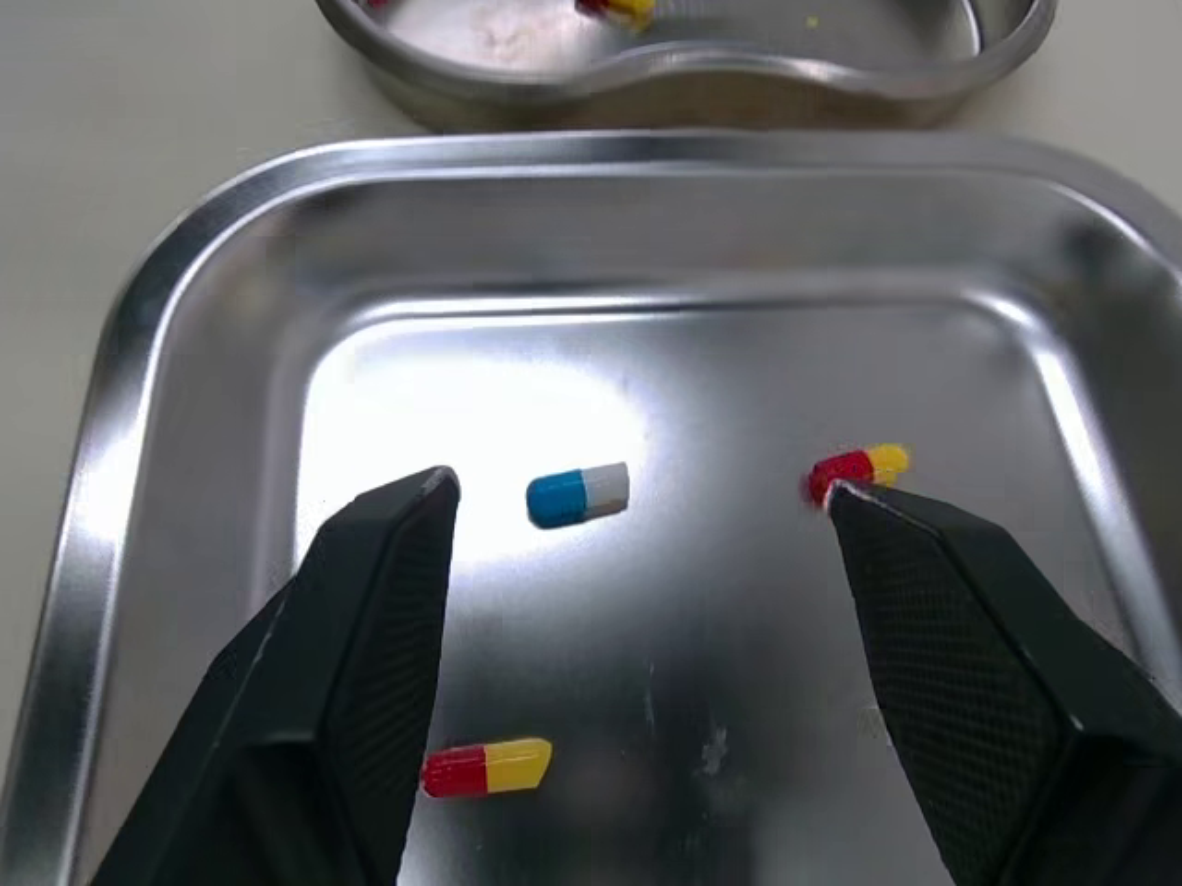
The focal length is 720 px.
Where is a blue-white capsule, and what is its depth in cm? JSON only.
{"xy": [573, 497], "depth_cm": 14.0}
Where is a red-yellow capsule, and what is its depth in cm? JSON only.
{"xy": [499, 766], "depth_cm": 11.8}
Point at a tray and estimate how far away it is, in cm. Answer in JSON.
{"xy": [711, 312], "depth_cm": 15.9}
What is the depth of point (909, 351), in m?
0.159
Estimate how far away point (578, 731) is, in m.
0.124
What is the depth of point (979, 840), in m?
0.067
